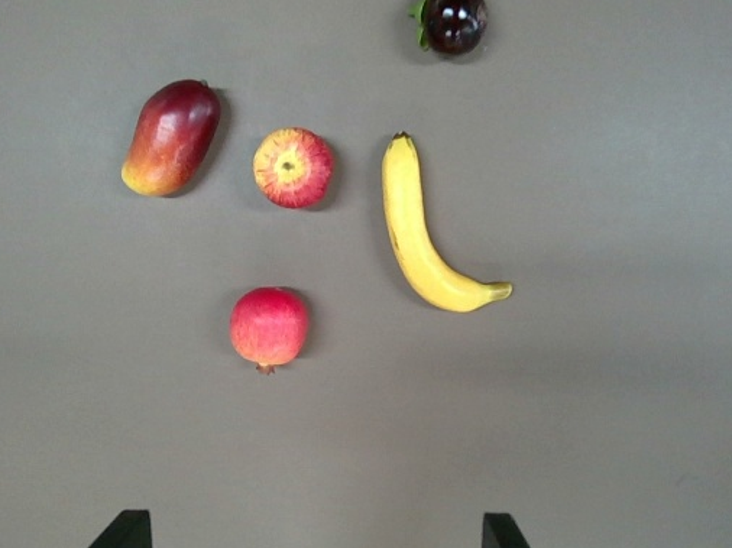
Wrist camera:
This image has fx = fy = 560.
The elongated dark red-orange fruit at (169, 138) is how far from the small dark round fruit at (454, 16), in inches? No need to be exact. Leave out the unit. 11
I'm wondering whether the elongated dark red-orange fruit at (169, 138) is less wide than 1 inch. No
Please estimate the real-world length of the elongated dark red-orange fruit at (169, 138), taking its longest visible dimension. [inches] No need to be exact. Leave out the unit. 5
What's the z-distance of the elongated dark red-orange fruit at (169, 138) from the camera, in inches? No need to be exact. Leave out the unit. 20
